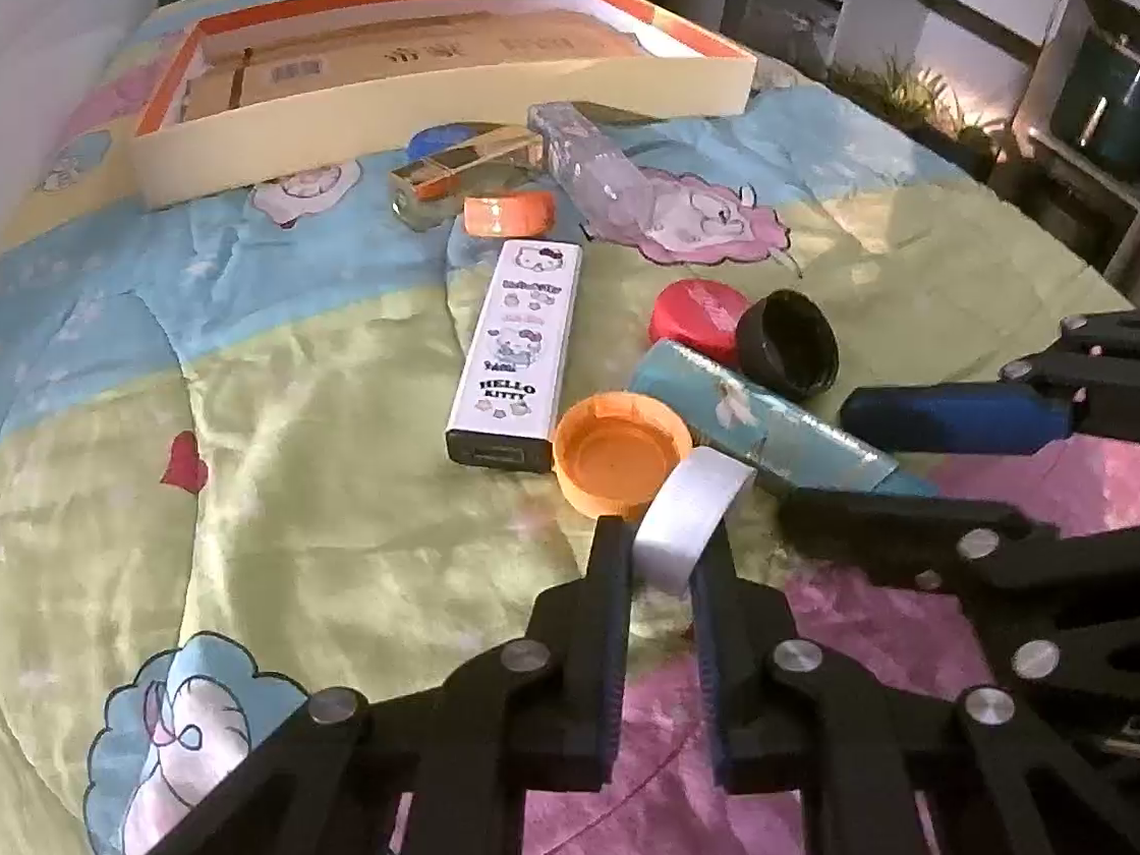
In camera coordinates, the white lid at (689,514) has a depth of 11.0cm.
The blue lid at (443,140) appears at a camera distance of 22.3cm.
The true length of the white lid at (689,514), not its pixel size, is 2.9cm.
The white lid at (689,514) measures 1.2cm across.
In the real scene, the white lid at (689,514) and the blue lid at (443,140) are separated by 18.5cm, point to point.
